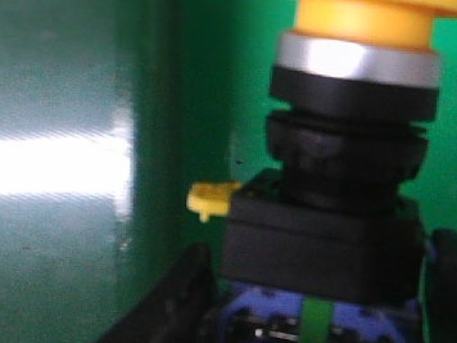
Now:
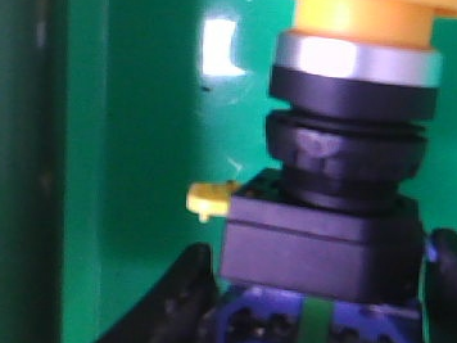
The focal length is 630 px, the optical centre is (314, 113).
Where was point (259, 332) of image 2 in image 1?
on the gripper
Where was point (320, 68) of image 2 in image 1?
moved
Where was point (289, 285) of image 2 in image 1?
moved
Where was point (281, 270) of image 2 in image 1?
moved
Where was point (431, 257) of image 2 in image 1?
on the gripper
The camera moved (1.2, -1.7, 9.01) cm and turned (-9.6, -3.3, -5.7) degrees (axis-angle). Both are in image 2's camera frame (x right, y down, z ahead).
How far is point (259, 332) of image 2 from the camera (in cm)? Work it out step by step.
In image 1: it moves with the camera, so can't triangulate
Estimated depth ≈ 8.2 cm
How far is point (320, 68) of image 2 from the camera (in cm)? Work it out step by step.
In image 1: it moved, so can't triangulate
Estimated depth ≈ 9.6 cm
